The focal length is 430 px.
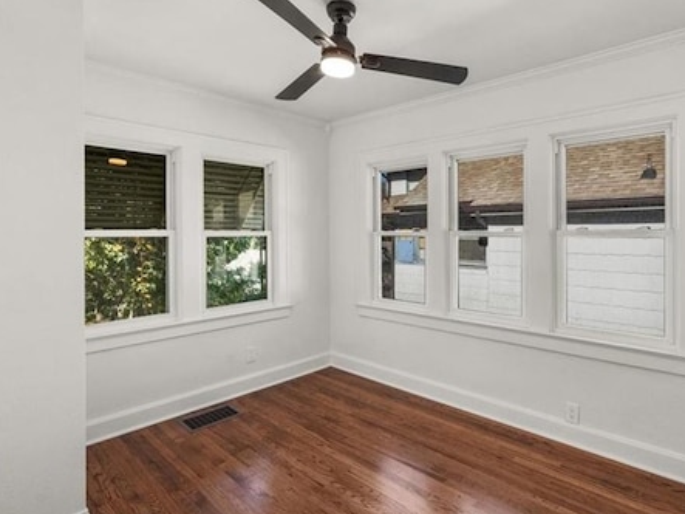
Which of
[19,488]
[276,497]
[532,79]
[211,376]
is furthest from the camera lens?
[211,376]

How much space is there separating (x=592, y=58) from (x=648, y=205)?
3.38 feet

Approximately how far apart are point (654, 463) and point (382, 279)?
2.60 metres

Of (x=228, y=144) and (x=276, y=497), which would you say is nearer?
(x=276, y=497)

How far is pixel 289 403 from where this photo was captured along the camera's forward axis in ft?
12.4

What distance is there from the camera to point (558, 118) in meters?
2.81

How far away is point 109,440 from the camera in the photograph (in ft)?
10.7

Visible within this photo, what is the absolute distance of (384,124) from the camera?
405 centimetres

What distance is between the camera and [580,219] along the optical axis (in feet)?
9.33

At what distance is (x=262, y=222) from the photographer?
14.2 feet

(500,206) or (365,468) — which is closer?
(365,468)

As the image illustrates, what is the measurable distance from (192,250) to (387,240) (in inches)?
71.1

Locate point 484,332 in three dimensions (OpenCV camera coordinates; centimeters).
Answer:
(115, 59, 334)

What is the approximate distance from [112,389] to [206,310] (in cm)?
88

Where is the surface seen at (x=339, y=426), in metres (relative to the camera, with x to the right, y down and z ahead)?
(-0.01, 1.27, 3.31)

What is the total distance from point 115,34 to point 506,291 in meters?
3.21

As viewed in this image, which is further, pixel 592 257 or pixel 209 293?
pixel 209 293

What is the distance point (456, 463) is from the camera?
8.92ft

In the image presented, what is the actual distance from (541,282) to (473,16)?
184 centimetres

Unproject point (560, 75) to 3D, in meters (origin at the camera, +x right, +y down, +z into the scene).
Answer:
(1.53, -1.28, 2.79)

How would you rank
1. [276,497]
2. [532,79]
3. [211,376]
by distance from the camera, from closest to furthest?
[276,497]
[532,79]
[211,376]

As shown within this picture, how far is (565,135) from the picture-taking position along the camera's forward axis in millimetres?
2821

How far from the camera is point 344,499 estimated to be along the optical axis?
243cm
